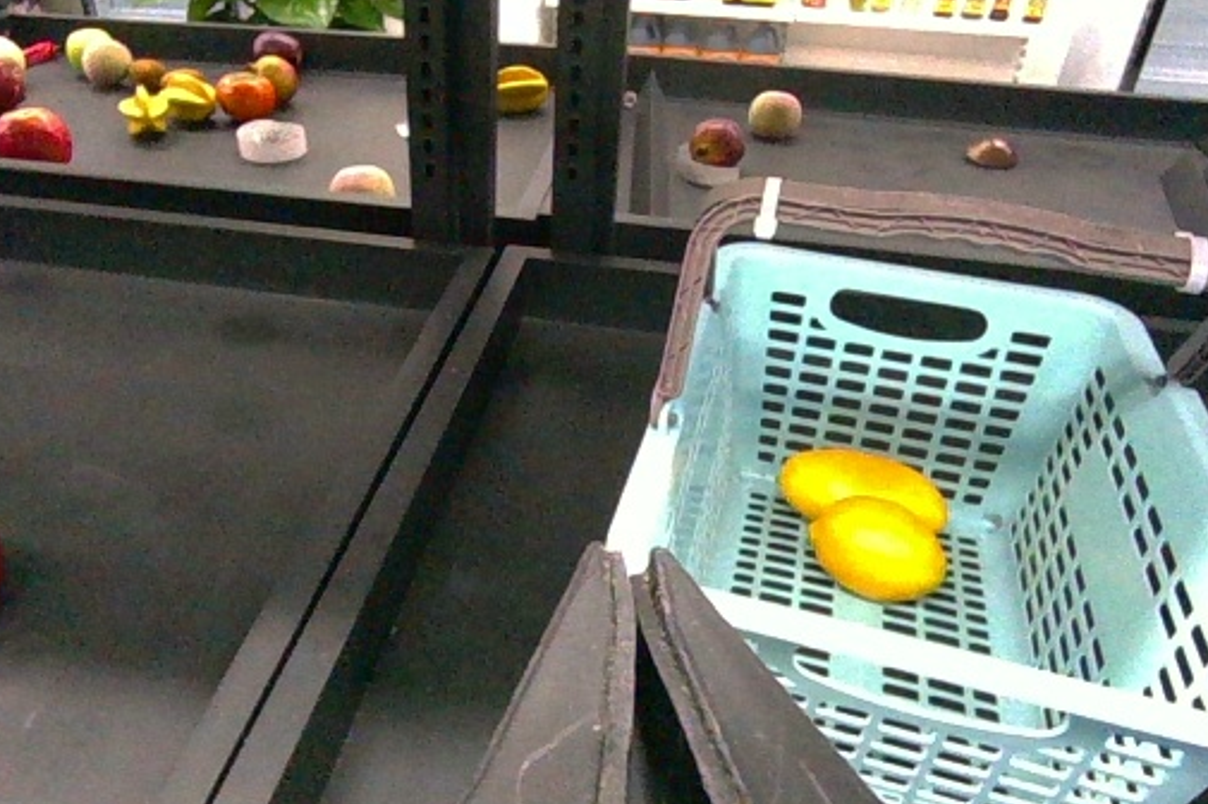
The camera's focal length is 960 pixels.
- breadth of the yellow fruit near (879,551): 3 in
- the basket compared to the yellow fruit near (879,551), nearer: The basket
